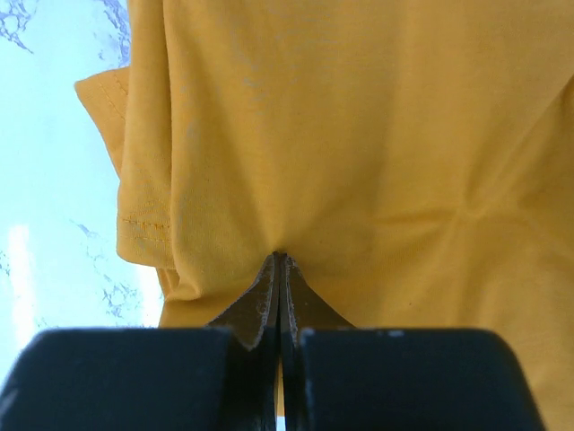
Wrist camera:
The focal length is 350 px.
How far into the scene is point [177, 197], counting from the camera (cm)? Round it. 13 cm.
In this picture, how far from the camera is point [502, 167] (cm)? Round it. 14 cm or so.
Range to point [437, 45] (cm)? Round it. I'd estimate 13 cm.
distance camera point [268, 252]
I need it in cm. Round it. Maybe 15 cm.
camera to point [553, 258] distance pls
I need it in cm. Round it. Around 15 cm.
Tell me the distance from the viewpoint to point [456, 109]. I need it in cm. Round it. It's roughly 14 cm from the lens.
How much distance lies between point [456, 109] and point [268, 252], point to point (cm)? Round it. approx 10 cm
